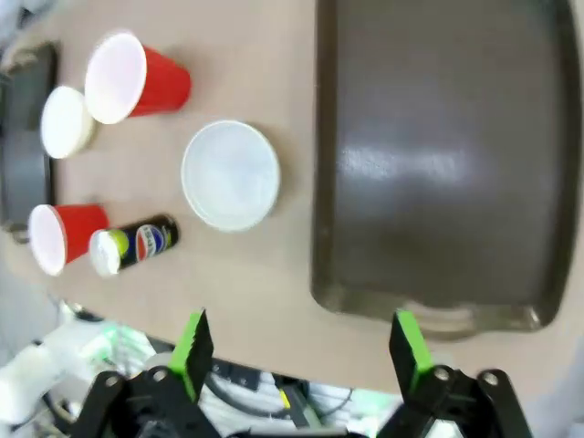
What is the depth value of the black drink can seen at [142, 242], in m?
About 0.354 m
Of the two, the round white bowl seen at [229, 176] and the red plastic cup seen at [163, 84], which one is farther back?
The round white bowl
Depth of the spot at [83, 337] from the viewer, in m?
About 0.686 m
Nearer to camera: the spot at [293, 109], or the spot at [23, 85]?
The spot at [293, 109]
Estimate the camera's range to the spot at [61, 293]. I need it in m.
About 0.564 m
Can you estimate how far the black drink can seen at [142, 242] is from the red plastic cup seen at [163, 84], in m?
About 0.179 m
